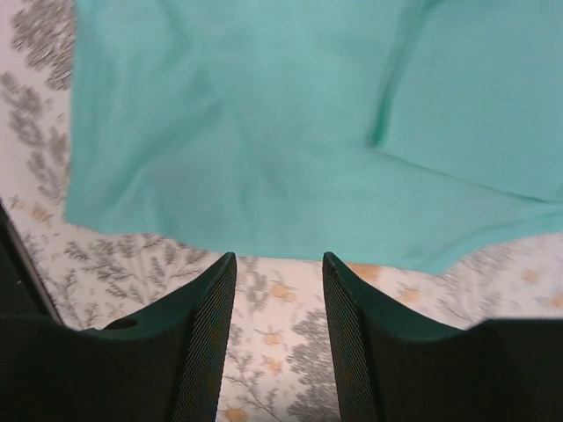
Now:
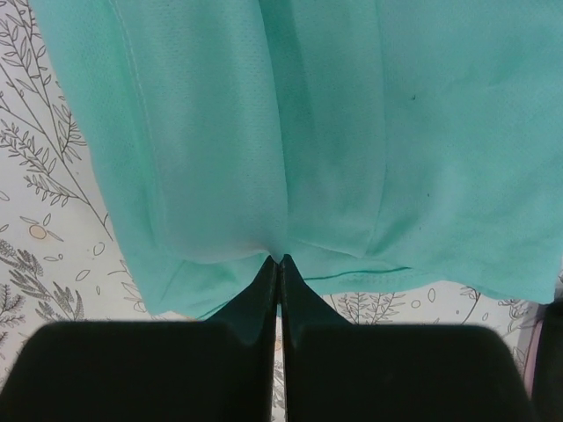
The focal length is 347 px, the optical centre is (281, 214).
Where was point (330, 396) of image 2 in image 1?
on the gripper
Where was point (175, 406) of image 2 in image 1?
on the gripper
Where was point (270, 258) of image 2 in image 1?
on the gripper
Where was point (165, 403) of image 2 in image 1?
on the gripper
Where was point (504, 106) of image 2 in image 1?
out of view
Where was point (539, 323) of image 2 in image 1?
out of view
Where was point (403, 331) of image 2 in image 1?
on the gripper
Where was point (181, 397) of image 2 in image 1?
on the gripper
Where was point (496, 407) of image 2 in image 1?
on the gripper
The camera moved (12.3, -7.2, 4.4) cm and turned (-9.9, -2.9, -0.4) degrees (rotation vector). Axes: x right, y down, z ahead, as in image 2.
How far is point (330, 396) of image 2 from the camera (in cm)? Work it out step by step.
Same point in image 1: it moves with the camera, so can't triangulate
Estimated depth ≈ 2.9 cm
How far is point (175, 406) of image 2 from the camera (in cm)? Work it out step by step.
Same point in image 1: it moves with the camera, so can't triangulate
Estimated depth ≈ 2.9 cm
